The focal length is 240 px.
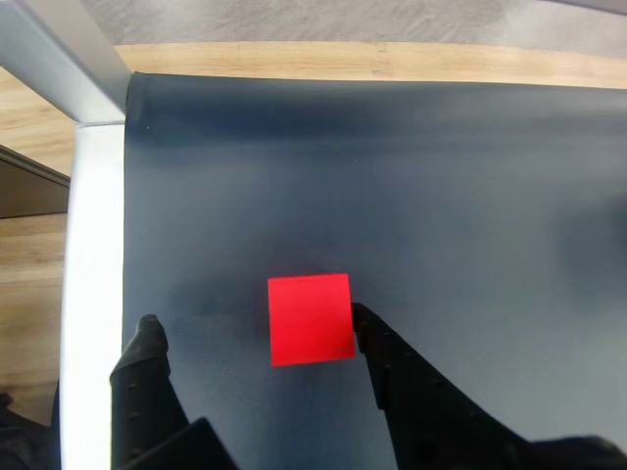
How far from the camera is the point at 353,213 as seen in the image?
0.158 m

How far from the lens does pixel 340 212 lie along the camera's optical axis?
0.516 feet

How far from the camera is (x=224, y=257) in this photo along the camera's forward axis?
5.83 inches

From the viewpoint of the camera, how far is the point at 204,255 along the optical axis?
148 millimetres

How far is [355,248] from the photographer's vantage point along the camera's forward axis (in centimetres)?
15.5

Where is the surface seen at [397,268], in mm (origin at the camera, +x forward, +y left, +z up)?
(155, -58, -22)

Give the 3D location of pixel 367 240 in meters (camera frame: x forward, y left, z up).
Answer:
(0.156, -0.040, -0.004)

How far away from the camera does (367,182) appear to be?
0.531ft

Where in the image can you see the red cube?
(310, 320)

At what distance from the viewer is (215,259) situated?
148 millimetres

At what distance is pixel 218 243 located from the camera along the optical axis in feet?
0.489
